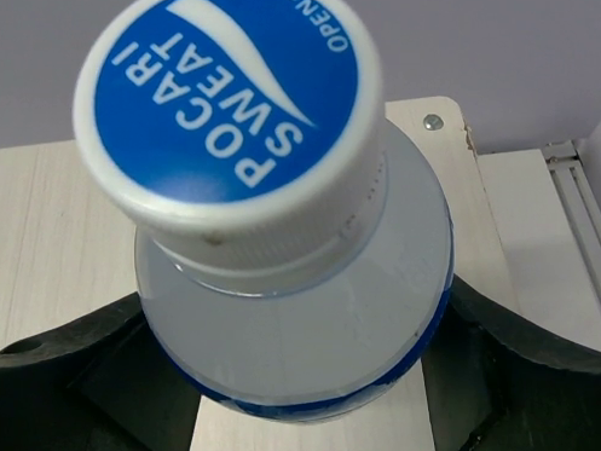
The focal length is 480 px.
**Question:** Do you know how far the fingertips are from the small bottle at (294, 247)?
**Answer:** Around 8.7 cm

